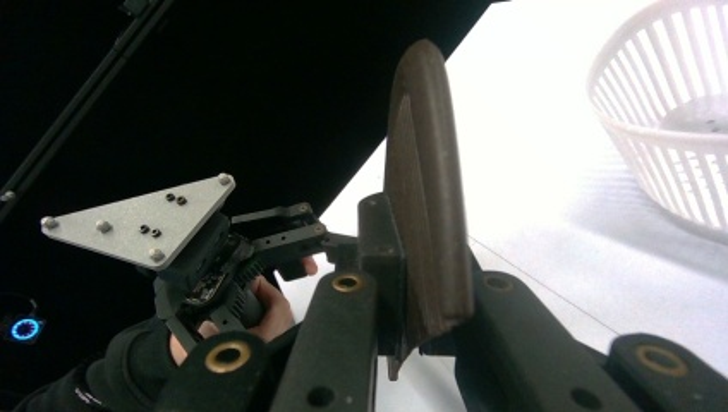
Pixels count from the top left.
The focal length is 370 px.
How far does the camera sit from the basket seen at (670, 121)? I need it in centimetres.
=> ~26 centimetres
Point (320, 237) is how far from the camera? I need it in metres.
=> ~0.25 metres
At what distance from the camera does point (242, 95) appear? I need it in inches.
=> ~39 inches
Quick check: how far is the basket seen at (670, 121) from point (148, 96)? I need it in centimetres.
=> ~101 centimetres
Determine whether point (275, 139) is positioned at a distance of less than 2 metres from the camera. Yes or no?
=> yes
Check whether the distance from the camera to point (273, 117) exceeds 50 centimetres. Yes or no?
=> yes
